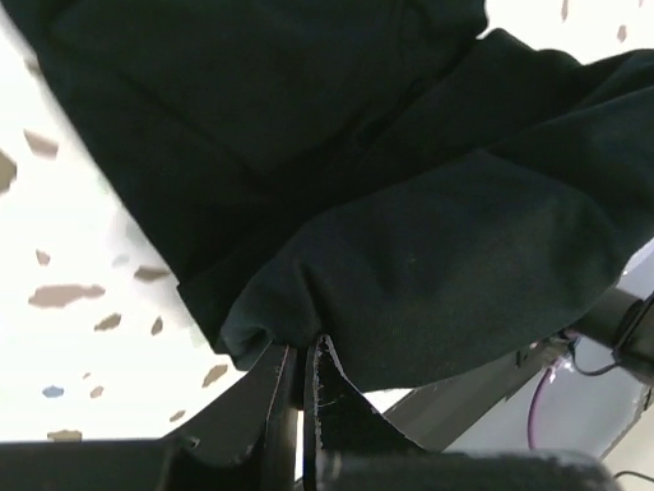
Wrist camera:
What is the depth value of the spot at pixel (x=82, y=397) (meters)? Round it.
Roughly 0.25 meters.
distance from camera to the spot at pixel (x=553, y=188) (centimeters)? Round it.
Roughly 18 centimeters.
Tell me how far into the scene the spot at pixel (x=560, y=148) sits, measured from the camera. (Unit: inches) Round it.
Roughly 7 inches.
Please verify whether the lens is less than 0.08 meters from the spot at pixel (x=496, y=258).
No.
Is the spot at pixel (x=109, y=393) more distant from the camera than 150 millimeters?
Yes.
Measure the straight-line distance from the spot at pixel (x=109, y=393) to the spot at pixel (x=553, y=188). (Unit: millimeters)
Roughly 231 millimeters.
